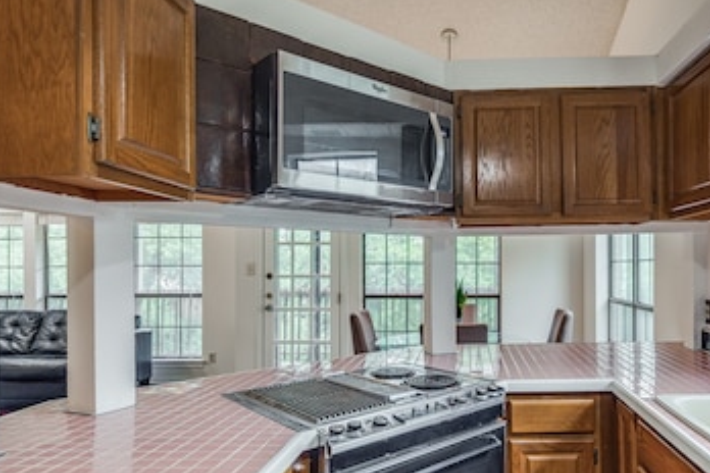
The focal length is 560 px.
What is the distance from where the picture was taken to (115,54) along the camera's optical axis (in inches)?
56.0

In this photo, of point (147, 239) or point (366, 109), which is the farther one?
point (147, 239)

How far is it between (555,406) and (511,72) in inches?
54.9

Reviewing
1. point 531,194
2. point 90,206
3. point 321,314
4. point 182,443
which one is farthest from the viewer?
point 321,314

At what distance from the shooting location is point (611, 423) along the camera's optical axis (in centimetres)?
198

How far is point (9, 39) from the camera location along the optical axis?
137 cm

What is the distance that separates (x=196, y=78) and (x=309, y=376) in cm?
121

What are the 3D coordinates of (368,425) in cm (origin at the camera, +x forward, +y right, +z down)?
(165, 5, 56)

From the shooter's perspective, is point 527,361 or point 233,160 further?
point 527,361

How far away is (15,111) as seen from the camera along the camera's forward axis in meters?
1.35

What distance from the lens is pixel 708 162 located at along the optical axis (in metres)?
1.80

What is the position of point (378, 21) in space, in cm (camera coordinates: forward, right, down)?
(395, 20, -147)

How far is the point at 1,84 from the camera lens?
4.46 ft

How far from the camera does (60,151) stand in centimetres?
133

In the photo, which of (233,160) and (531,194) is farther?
(531,194)

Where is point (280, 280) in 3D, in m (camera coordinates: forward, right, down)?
(5.96, -0.69, 0.46)

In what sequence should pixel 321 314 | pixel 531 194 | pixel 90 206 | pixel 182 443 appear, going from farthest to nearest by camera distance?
pixel 321 314, pixel 531 194, pixel 90 206, pixel 182 443

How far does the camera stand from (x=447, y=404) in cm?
186

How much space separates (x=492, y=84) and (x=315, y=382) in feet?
4.65

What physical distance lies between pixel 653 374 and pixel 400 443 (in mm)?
1100

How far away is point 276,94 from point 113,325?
86 cm

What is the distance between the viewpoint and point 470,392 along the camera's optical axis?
1944mm

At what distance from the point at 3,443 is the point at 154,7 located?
3.85 feet
